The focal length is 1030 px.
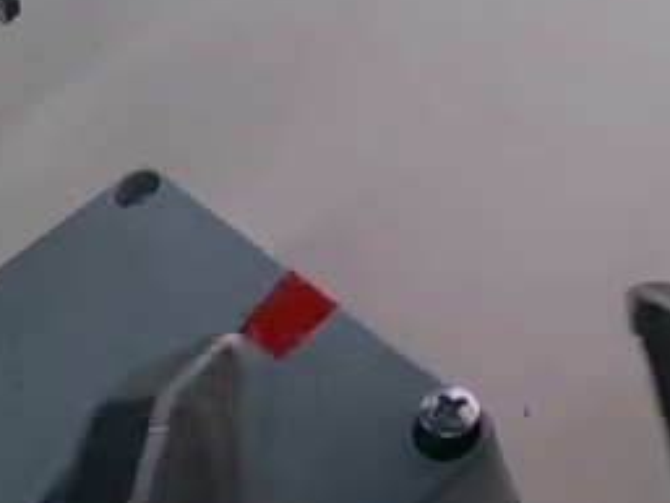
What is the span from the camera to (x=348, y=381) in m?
0.120

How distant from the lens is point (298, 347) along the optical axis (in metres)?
0.124

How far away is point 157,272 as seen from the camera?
0.136 m

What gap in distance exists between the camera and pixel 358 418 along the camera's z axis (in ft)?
0.379

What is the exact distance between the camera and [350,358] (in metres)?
0.122

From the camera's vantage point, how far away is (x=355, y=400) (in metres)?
0.118

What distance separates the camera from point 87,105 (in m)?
0.270

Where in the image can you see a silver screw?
(441, 423)

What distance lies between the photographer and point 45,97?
0.911ft

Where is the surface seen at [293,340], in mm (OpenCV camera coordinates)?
(-5, 11, 124)

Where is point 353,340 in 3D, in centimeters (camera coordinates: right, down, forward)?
(0.2, 1.1, 12.3)
